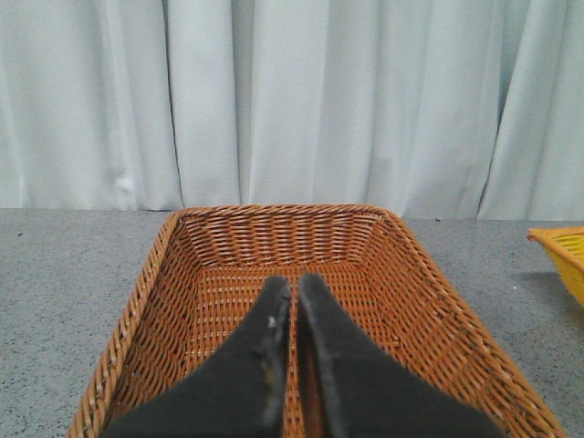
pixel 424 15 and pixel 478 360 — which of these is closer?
pixel 478 360

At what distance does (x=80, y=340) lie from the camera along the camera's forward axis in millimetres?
375

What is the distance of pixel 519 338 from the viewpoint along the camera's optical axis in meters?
0.404

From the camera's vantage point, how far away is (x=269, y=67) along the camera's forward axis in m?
0.564

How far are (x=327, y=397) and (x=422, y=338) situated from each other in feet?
1.012

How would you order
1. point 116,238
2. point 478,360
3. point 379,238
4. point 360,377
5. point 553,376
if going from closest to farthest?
point 360,377, point 478,360, point 553,376, point 379,238, point 116,238

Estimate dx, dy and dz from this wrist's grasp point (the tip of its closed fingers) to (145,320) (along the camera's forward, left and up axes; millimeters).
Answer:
(198, 102, -50)

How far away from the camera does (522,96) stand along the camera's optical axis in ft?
1.918

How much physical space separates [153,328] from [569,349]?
34.9 cm

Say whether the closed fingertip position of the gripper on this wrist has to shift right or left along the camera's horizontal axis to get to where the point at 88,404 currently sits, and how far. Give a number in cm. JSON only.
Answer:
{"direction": "left", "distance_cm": 10.3}

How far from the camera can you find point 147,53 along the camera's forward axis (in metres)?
0.544

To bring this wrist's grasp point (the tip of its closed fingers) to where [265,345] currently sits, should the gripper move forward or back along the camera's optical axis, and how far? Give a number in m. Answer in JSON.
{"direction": "back", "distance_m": 0.040}

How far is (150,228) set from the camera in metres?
0.583

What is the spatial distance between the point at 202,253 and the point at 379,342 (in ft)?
0.675

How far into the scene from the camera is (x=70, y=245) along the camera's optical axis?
53.2 centimetres

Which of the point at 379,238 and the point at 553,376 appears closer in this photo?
the point at 553,376

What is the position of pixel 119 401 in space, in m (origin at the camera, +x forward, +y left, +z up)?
(0.250, 0.096, -0.111)

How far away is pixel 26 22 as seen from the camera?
53.5 cm

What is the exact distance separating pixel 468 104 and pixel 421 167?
0.324ft

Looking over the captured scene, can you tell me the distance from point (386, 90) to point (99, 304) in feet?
1.438

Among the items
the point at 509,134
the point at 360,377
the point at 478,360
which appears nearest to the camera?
the point at 360,377

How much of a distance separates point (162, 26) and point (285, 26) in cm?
14.8

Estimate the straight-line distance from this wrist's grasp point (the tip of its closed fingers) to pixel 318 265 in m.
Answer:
0.366

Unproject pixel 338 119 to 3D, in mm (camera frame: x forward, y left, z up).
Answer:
(596, -61, 108)

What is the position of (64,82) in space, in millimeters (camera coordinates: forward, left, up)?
(564, 283, 147)

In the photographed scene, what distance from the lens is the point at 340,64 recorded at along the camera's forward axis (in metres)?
0.569

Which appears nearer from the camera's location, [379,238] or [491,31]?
[379,238]
